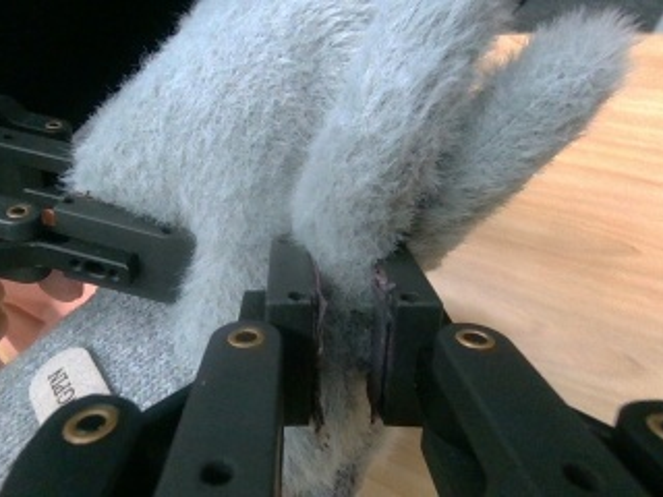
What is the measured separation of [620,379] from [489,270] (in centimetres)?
8.2

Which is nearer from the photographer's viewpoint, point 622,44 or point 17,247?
point 622,44

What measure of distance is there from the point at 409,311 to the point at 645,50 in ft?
1.22

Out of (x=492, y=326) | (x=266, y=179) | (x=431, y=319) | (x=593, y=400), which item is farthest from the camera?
(x=492, y=326)

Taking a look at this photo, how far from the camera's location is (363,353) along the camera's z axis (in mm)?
94

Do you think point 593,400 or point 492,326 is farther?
point 492,326

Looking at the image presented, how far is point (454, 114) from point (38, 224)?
103 mm

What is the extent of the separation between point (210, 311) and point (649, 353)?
0.686 feet

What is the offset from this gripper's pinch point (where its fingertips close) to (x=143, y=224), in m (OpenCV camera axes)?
(-0.049, -0.013, 0.006)

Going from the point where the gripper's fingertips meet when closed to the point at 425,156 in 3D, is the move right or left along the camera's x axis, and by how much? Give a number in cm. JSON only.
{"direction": "right", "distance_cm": 1.9}

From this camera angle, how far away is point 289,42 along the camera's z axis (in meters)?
0.09

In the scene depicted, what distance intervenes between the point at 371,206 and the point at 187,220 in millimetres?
58

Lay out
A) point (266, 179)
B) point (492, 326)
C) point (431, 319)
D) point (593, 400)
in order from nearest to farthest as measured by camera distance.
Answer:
1. point (431, 319)
2. point (266, 179)
3. point (593, 400)
4. point (492, 326)

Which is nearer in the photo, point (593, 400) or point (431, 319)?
point (431, 319)

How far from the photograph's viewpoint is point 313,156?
0.289 ft

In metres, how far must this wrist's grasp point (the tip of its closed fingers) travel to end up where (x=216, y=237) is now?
0.03

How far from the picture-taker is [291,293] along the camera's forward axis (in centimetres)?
7.5

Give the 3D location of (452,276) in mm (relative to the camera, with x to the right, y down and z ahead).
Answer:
(72, 17, 277)

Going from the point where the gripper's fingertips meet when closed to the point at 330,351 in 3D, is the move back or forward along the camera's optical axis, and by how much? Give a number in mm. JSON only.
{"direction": "back", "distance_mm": 19}

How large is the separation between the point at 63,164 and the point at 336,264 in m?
0.10

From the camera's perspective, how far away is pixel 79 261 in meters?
0.12

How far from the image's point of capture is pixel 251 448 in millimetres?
45

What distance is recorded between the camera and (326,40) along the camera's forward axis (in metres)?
0.09

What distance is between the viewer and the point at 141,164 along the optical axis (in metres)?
0.12

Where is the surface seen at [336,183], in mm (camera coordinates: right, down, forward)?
(1, -12, 85)

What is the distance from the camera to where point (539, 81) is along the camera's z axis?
7.7 centimetres

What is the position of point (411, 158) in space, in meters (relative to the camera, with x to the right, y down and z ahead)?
(0.014, -0.016, 0.082)
